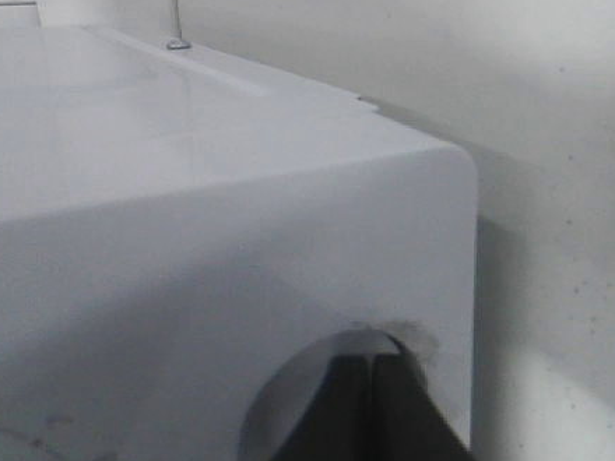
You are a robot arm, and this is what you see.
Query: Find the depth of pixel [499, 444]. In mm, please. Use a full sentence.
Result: From the viewpoint of this photo, pixel [499, 444] is 154 mm away.
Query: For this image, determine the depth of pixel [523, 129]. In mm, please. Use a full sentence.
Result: Pixel [523, 129] has a depth from the camera of 128 mm.
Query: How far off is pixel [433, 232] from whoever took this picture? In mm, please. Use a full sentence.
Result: The scene depth at pixel [433, 232] is 115 mm.
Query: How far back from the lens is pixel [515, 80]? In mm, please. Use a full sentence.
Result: The range from the camera to pixel [515, 80] is 127 mm.
